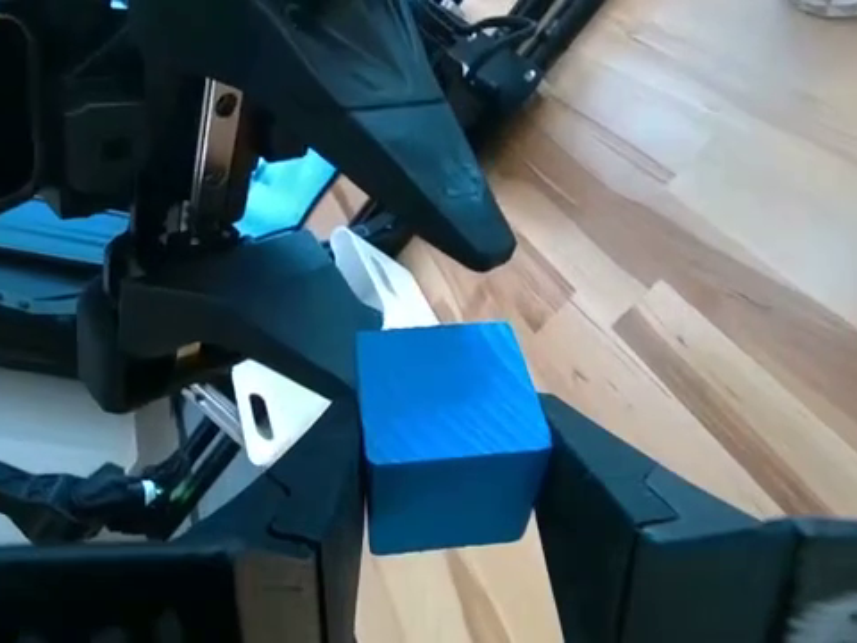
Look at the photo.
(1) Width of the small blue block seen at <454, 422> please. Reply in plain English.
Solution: Side to side, the width of the small blue block seen at <454, 422> is about 0.029 meters.
